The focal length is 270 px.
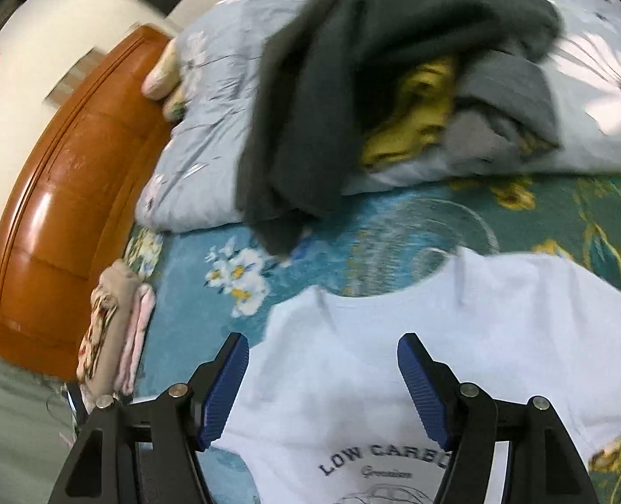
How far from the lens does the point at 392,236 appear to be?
241 mm

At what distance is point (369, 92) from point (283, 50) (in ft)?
0.262

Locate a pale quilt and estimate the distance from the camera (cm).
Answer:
(200, 143), 52.4 cm

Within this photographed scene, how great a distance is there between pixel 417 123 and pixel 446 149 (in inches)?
1.25

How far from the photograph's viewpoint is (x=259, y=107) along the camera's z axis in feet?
0.646

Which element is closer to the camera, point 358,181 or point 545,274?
point 545,274

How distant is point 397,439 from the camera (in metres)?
0.162

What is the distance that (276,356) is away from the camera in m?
0.262

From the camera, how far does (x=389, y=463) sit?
155 mm

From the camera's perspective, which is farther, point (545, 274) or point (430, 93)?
point (430, 93)

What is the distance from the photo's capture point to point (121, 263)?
0.536 meters

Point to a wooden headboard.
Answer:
(61, 212)

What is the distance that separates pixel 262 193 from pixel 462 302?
0.636 ft

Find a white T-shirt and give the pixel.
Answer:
(392, 361)

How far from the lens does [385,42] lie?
0.148 m

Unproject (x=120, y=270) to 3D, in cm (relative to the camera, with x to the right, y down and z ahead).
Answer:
(-44.1, 3.5, 50.9)

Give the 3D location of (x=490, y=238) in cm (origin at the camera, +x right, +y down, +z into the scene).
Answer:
(14.6, -1.3, 18.4)

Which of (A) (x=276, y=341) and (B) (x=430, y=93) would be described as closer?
(B) (x=430, y=93)

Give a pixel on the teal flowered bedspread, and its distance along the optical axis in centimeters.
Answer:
[366,234], 26.0 centimeters

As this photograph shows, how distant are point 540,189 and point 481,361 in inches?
6.12

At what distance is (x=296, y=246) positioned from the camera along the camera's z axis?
314 mm
